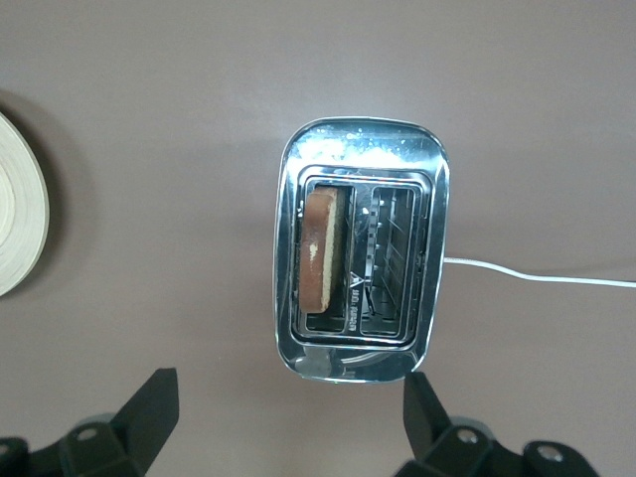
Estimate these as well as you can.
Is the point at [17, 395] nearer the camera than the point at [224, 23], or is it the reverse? Looks like the point at [224, 23].
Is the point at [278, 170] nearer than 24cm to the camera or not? no
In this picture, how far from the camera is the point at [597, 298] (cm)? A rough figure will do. Approximately 54cm.
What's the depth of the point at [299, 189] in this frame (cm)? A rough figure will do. The depth is 34cm.
